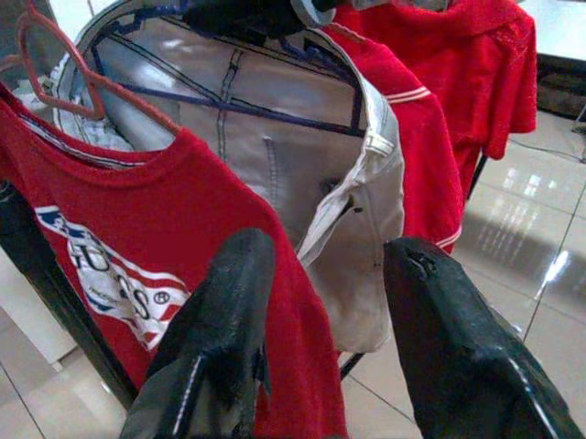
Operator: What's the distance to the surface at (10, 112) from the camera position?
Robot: The depth is 28.9 centimeters.
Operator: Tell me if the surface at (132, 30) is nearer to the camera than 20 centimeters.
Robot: No
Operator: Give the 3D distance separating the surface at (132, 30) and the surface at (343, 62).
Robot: They're about 19.9 centimeters apart.
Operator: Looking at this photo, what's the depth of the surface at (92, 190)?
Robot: Depth: 28.0 centimeters.
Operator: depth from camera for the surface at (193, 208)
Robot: Roughly 24.5 centimeters.
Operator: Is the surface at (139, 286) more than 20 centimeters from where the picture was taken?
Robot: Yes
